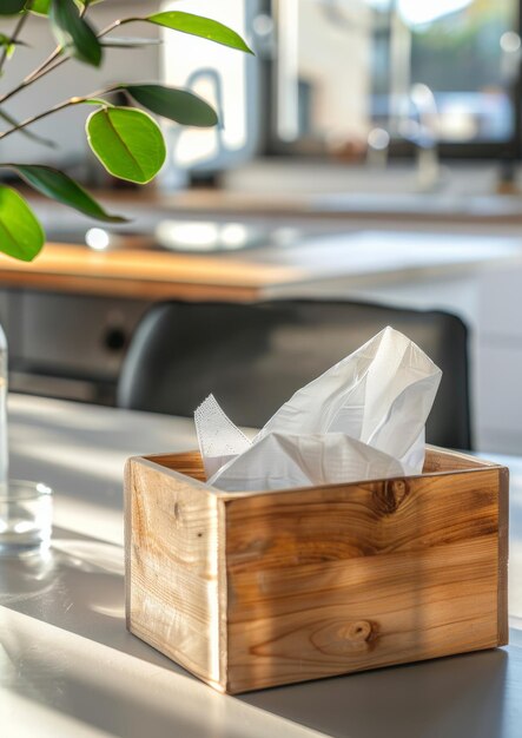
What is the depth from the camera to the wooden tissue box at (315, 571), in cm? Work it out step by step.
Edge pixels: (124, 573), (508, 568)
True size across the line of sight ≈ 19.1 cm
Apparent size = √((508 - 124)² + (573 - 568)²) = 384 px
Focal length ≈ 2080 px
Distance = focal length · true size / apparent size = 2080 · 19.1 / 384 = 103.5 cm
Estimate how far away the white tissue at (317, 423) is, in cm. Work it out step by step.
Edge pixels: (193, 417), (439, 385)
True size across the line of sight ≈ 12.9 cm
Apparent size = √((439 - 193)² + (417 - 385)²) = 248 px
Distance = focal length · true size / apparent size = 2080 · 12.9 / 248 = 108.2 cm
